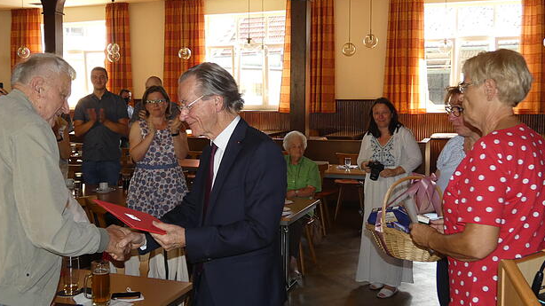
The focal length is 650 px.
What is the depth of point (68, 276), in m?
2.95
